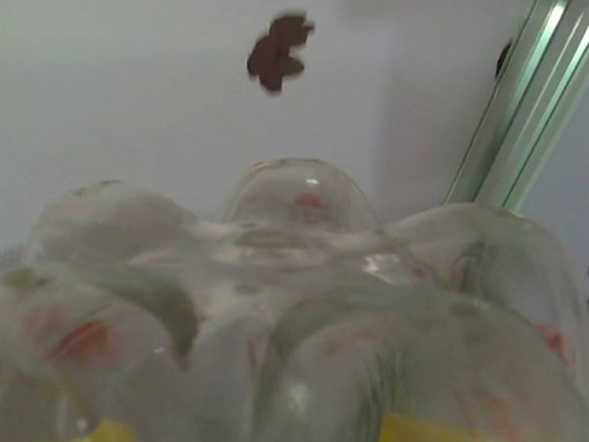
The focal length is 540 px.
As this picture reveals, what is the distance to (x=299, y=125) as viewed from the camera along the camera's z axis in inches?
12.04

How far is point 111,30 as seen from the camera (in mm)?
234

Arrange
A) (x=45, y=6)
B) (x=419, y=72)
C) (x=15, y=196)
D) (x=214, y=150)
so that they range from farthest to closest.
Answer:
(x=419, y=72) > (x=214, y=150) > (x=15, y=196) > (x=45, y=6)

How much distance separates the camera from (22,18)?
216 mm

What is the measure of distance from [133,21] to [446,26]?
0.170 metres

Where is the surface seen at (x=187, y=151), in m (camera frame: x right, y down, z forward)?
(-0.058, -0.037, 0.285)

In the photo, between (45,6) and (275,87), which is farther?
(275,87)

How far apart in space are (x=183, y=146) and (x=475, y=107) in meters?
0.189

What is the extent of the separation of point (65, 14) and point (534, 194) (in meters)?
0.300

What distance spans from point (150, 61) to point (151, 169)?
0.059 meters

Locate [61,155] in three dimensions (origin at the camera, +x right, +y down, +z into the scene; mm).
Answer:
(-116, -32, 256)

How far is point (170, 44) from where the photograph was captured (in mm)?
249

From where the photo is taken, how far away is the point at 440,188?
1.263 feet

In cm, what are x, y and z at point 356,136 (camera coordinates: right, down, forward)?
(3.6, -5.0, 32.7)

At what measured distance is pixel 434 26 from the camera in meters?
0.301

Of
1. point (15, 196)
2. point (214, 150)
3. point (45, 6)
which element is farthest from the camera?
point (214, 150)

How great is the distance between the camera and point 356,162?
13.35 inches

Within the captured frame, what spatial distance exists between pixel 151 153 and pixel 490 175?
0.220 metres

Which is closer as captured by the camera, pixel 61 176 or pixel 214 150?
pixel 61 176

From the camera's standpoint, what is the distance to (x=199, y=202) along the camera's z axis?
30.8 centimetres

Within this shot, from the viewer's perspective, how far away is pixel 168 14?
24.0 cm

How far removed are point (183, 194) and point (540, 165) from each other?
22.8 centimetres

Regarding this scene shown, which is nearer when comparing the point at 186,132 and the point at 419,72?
the point at 186,132
